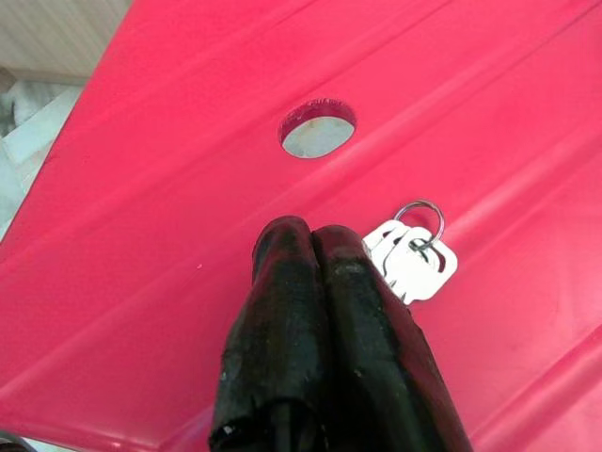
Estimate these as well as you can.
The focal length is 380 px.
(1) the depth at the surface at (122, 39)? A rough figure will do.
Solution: 22 centimetres
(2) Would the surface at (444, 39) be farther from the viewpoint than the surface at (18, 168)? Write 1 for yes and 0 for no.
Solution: 0
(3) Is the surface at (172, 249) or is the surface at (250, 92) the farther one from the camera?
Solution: The surface at (250, 92)
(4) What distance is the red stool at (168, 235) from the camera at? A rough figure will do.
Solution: 15 centimetres
